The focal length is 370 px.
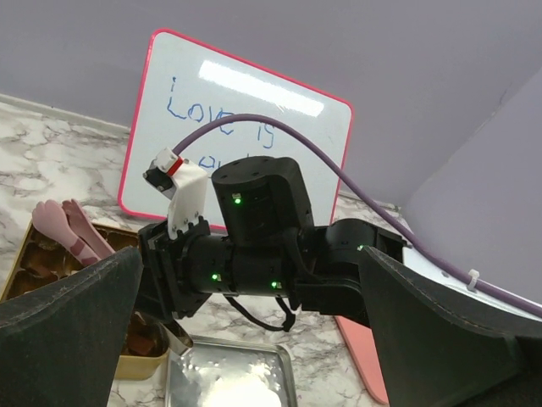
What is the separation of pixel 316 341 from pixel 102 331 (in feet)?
1.807

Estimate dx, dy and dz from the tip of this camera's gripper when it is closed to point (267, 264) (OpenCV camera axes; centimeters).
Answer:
(0.6, 3.2, 16.4)

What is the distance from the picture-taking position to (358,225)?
32.4 centimetres

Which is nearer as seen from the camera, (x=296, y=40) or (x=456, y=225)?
(x=296, y=40)

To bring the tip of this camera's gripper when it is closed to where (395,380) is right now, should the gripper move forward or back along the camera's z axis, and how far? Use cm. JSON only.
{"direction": "back", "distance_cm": 4.1}

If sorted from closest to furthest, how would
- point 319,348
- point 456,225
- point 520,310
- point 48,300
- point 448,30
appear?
point 48,300 → point 520,310 → point 319,348 → point 448,30 → point 456,225

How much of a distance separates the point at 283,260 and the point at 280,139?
1.375ft

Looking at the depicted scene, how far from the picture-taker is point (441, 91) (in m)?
0.892

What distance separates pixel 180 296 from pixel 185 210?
0.082 meters

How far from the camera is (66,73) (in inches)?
26.10

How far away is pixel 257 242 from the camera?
0.308 metres

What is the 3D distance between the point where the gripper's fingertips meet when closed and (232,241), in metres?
0.174

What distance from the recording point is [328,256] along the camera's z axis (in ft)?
0.977

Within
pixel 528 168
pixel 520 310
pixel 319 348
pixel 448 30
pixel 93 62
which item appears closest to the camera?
pixel 520 310

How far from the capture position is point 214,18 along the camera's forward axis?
0.655m

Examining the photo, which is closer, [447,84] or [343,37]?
[343,37]

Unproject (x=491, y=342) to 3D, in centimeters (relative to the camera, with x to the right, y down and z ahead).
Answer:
(3.8, 2.4, 6.4)

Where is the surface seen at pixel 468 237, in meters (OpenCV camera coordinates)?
(0.522, 0.091, 0.968)

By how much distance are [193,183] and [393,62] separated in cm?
63.7

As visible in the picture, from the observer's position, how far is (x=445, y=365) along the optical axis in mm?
80

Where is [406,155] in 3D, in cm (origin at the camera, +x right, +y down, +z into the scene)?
(37.4, -13.2, 101.9)

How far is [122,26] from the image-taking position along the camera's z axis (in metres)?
0.630

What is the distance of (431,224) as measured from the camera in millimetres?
1076

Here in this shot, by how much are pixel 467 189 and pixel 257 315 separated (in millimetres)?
730

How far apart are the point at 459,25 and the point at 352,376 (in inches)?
28.82

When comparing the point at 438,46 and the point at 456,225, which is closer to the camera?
the point at 438,46

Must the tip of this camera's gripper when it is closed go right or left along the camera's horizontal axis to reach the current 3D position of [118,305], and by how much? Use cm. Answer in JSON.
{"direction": "left", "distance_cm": 4.3}
